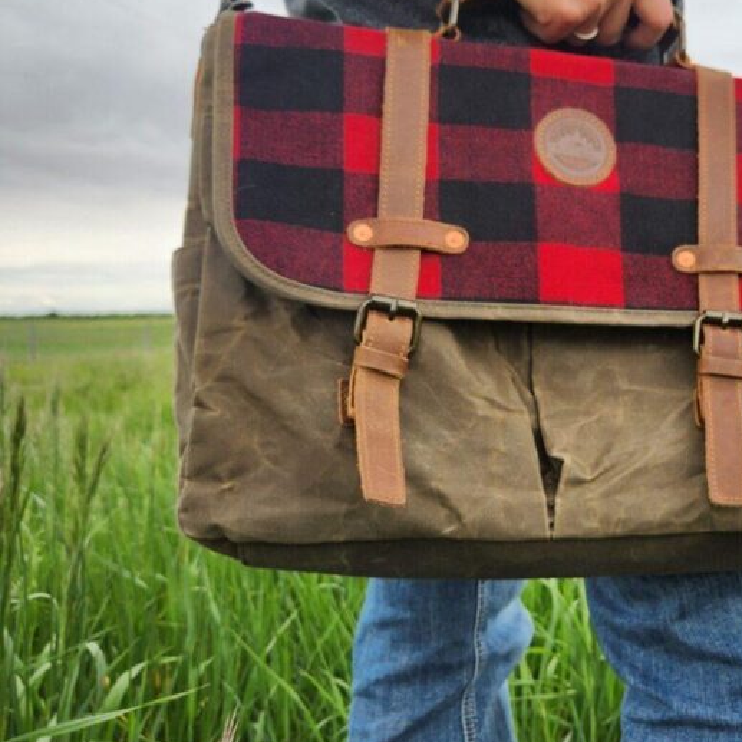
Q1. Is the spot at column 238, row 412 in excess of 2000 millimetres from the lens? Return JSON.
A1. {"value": false}

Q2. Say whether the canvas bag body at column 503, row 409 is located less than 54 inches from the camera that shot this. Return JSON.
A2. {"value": true}

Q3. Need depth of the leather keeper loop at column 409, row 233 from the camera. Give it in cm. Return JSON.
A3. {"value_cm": 89.4}

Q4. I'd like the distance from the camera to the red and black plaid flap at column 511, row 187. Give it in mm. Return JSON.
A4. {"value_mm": 924}

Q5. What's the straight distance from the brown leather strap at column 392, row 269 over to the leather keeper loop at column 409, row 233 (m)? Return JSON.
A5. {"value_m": 0.023}

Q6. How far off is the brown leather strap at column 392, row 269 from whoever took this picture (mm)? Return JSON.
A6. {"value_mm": 888}

